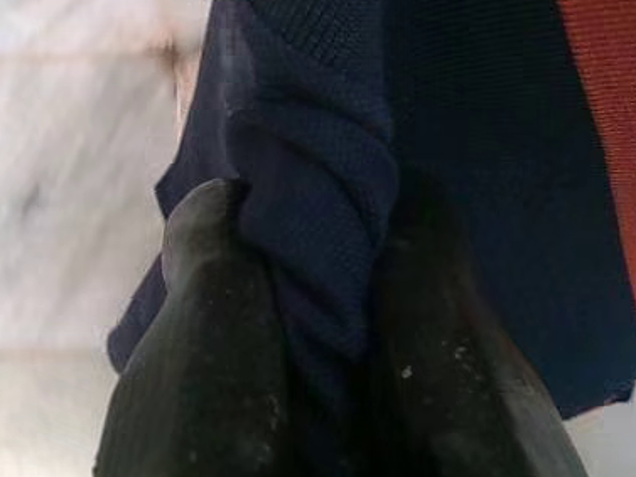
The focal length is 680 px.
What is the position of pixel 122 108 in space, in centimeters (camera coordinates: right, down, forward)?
(-20.9, -13.8, 70.1)

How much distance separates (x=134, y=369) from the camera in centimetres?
6.2

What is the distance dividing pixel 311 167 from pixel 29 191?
67.6 centimetres

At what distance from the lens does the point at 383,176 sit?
72mm

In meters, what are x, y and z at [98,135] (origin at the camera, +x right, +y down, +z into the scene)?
(-0.232, -0.108, 0.696)

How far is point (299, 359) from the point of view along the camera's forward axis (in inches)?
2.56

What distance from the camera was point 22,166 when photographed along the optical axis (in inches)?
27.14

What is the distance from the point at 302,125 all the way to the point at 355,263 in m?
0.016

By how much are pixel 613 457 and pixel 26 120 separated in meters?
0.648

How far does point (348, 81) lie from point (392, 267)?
0.020 metres

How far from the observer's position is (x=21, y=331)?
24.79 inches

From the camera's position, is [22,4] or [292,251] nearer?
[292,251]

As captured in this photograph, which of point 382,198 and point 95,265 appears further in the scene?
point 95,265

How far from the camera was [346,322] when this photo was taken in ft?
0.214

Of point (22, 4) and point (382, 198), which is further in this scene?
point (22, 4)

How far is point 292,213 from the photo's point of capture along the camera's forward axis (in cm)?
6.8

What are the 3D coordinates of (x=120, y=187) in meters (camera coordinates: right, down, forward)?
(-0.203, -0.051, 0.680)

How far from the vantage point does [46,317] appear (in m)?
0.634

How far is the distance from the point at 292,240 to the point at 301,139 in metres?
0.011

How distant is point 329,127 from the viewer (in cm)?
7.1
